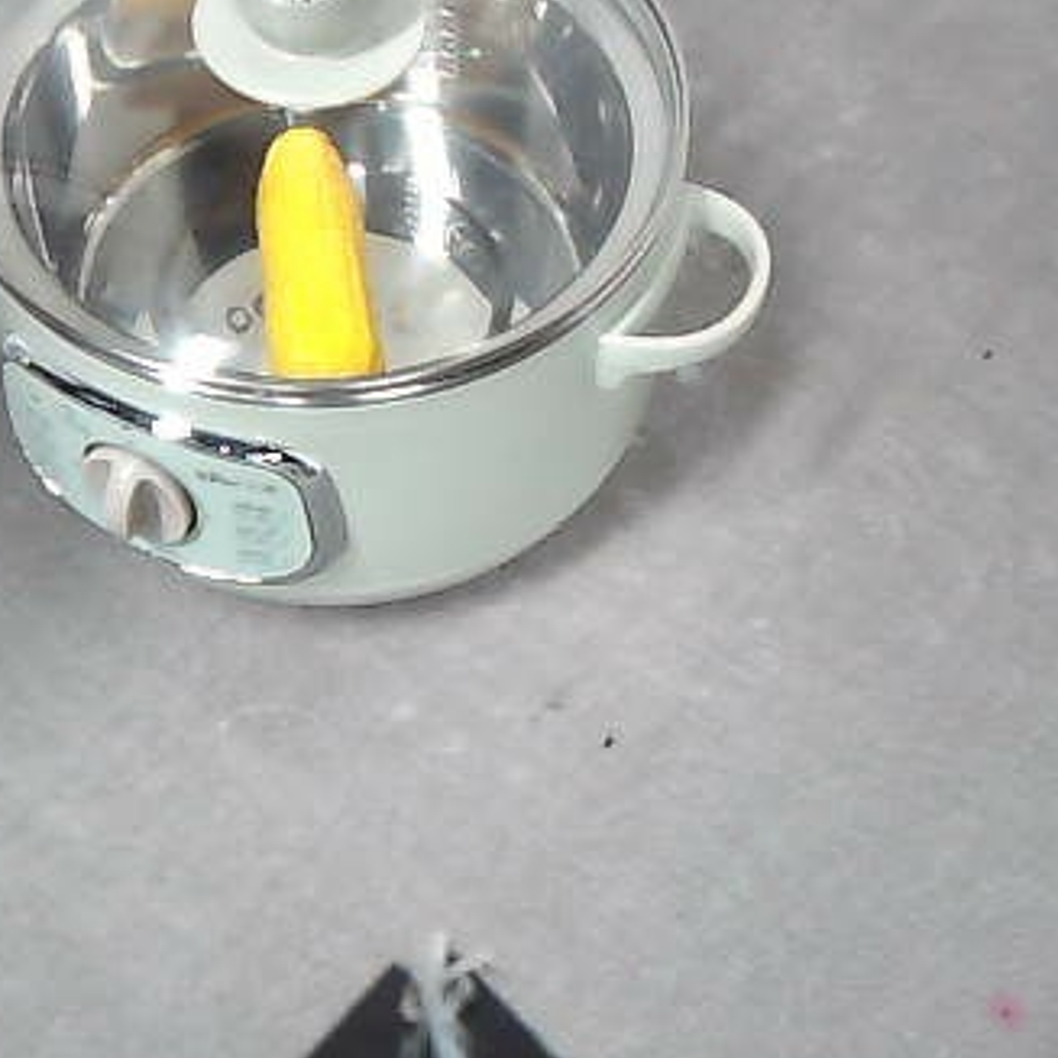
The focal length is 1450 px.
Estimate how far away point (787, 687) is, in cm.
53.3
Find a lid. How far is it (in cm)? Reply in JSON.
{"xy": [493, 88], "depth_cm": 53.3}
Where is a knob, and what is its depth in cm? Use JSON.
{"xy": [147, 509], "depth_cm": 46.0}
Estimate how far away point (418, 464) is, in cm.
44.9
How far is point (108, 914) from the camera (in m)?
0.492
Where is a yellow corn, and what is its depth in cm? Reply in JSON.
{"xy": [312, 237], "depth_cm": 51.6}
